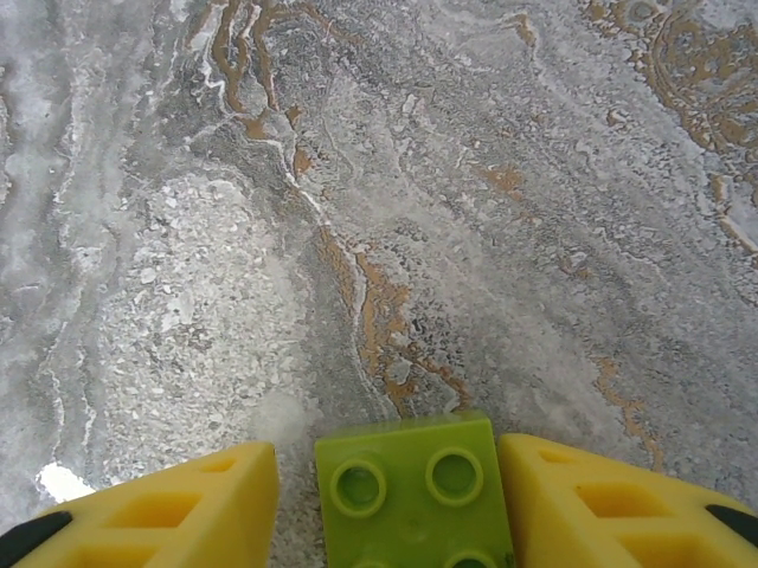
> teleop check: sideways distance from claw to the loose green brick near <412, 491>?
To be in line with the loose green brick near <412, 491>, the fingertips should slide 0.004 m right.
